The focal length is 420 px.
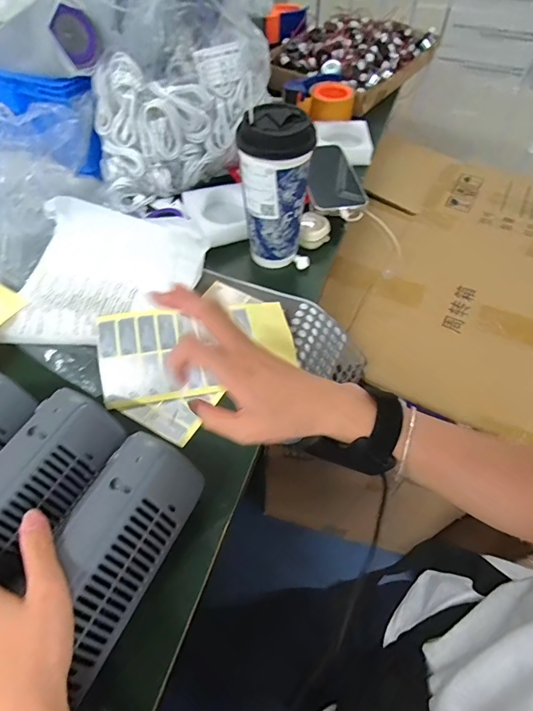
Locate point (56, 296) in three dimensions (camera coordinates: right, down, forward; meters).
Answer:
(-0.246, -0.069, 0.497)

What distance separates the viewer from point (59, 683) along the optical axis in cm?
23.3

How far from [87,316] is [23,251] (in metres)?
0.176

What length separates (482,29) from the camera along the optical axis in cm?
150.3

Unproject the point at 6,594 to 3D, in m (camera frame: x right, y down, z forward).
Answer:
(-0.161, 0.148, 0.263)

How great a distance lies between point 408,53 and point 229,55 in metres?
0.600

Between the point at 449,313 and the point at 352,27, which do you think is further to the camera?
the point at 352,27

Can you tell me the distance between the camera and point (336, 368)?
0.530 m

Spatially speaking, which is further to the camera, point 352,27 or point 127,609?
point 352,27

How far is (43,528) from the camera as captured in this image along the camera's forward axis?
0.977 feet

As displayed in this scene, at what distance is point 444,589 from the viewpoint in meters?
0.446

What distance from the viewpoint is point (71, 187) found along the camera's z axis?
0.636 m

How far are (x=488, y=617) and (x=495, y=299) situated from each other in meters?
0.535

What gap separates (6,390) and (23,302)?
0.509 feet

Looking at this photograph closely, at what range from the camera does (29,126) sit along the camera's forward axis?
57.0 cm

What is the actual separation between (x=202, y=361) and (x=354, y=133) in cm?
66.0

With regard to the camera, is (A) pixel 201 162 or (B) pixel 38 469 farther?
(A) pixel 201 162

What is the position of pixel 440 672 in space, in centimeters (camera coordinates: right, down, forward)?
(14.9, 27.1, 36.4)

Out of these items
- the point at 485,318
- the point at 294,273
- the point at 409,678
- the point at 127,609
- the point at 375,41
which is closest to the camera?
the point at 127,609

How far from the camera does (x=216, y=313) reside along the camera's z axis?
32.2 centimetres

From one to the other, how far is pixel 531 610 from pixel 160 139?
63.3 centimetres

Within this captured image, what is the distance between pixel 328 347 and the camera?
528 millimetres

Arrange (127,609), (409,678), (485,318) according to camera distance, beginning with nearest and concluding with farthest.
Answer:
(127,609) → (409,678) → (485,318)
